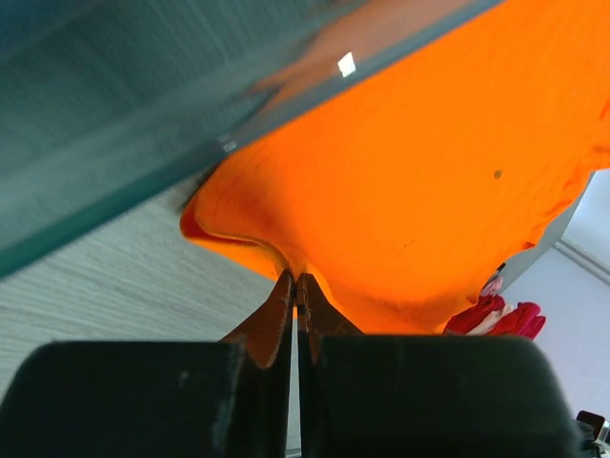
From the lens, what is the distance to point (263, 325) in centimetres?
9.0

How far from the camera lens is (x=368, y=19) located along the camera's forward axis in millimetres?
166

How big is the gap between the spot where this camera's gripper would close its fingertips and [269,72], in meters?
0.08

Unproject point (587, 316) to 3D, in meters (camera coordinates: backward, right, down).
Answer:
(-0.837, 0.637, 0.193)

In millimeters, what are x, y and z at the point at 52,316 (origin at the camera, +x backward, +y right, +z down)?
(-165, -113, 38)

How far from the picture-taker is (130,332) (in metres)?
0.20

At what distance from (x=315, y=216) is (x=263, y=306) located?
138 millimetres

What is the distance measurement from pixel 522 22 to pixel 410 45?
10.0 centimetres

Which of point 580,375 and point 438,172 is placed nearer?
point 438,172

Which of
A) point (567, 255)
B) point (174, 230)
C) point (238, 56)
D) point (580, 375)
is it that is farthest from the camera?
point (567, 255)

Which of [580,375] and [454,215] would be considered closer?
[454,215]

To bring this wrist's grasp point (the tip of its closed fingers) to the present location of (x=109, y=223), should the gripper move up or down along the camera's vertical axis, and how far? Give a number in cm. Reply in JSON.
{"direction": "up", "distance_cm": 2.1}

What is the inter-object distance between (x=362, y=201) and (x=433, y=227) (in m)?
0.13

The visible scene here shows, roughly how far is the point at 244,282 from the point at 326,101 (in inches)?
4.71

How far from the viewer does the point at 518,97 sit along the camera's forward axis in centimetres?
29.3

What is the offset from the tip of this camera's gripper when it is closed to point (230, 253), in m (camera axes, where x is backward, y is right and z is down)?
(-0.054, -0.038, -0.006)

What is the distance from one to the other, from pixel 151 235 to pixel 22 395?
0.15m

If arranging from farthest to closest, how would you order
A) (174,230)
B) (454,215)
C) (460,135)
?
(454,215) > (460,135) > (174,230)

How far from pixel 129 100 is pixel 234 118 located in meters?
0.04

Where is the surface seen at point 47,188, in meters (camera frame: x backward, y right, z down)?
(-0.131, -0.091, -0.015)

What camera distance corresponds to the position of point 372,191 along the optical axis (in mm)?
256

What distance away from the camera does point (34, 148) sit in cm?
12.0

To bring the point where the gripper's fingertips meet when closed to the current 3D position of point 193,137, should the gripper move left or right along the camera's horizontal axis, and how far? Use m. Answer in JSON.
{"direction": "left", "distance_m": 0.042}

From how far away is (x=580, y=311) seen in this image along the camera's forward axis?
33.29 inches

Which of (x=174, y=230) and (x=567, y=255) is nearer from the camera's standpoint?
(x=174, y=230)

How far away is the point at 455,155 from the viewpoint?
292mm

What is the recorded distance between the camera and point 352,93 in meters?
0.19
